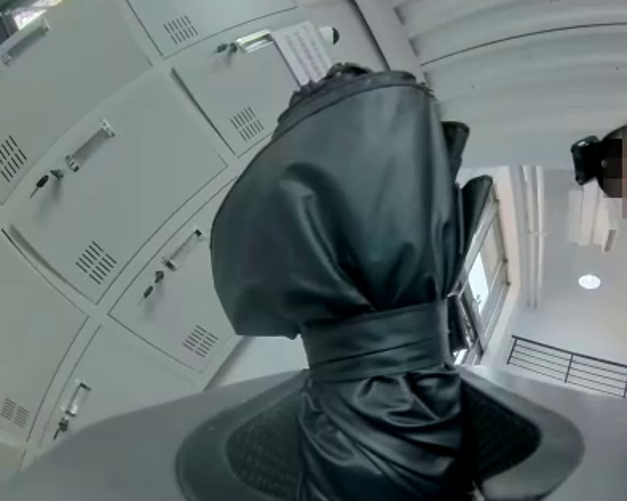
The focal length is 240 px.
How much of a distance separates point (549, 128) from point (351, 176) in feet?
5.22

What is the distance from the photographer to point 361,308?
3.83 inches

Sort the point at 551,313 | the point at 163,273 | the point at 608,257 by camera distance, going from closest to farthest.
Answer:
the point at 163,273 → the point at 608,257 → the point at 551,313

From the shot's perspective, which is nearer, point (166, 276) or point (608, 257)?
point (166, 276)

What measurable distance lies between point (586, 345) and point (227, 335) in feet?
23.78

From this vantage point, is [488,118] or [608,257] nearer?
[488,118]

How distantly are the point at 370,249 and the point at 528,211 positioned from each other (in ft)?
16.41

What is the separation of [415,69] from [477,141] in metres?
0.67

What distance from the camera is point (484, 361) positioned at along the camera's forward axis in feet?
13.67

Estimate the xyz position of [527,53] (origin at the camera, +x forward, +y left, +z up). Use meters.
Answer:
(0.768, -1.075, 1.144)

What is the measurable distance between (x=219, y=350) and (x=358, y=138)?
657mm

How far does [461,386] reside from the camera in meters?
0.08

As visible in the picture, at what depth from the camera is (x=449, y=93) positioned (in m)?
1.32

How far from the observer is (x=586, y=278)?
3153 millimetres

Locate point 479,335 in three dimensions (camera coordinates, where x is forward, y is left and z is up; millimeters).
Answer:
(3869, -3228, -1750)

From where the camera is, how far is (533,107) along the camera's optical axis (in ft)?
3.11

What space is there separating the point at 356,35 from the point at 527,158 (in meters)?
1.30

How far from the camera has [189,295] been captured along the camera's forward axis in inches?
22.18

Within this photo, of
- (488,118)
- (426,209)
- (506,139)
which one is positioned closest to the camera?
(426,209)

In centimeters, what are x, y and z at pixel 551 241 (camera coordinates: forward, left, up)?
(341.4, -481.3, 23.6)

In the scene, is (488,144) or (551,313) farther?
(551,313)

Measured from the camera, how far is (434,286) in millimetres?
90

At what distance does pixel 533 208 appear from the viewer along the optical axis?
10.197 feet
